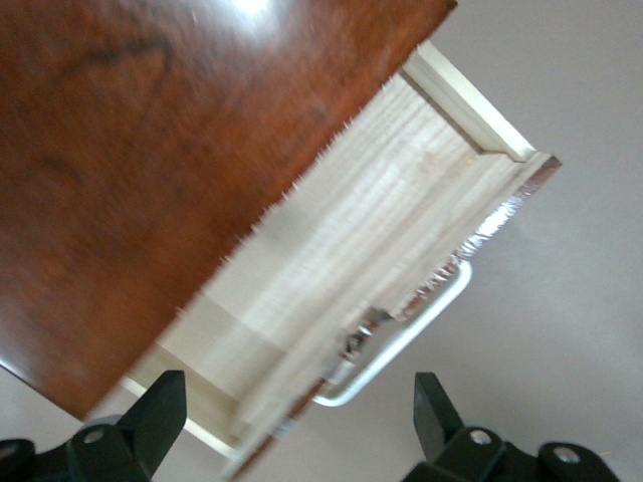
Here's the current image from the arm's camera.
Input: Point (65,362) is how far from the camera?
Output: Estimated at 25.1 centimetres.
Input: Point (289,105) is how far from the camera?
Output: Estimated at 20.7 centimetres.
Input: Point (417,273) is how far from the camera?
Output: Estimated at 26.4 centimetres.
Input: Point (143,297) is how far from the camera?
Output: Estimated at 23.8 centimetres.
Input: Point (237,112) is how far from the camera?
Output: Estimated at 20.9 centimetres.
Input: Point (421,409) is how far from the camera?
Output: Estimated at 14.0 centimetres.
